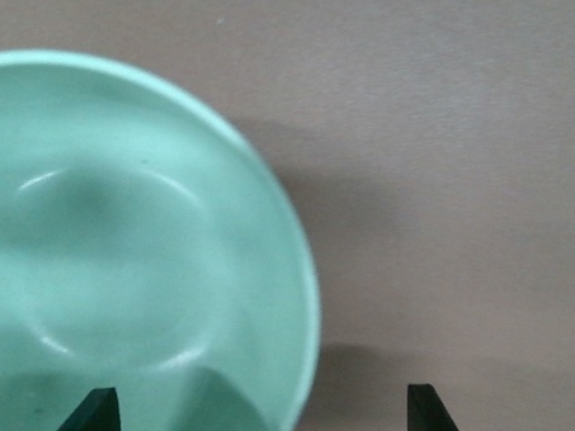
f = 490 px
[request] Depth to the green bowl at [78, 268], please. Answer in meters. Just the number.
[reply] 0.167
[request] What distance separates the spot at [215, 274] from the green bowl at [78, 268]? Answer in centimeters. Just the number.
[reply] 4.7
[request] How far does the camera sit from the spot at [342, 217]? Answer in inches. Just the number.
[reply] 6.6
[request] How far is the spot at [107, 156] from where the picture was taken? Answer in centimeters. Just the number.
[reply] 15.9
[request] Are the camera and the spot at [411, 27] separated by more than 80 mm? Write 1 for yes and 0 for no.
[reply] 1
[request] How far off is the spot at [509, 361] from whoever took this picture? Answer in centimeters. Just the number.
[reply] 17.6
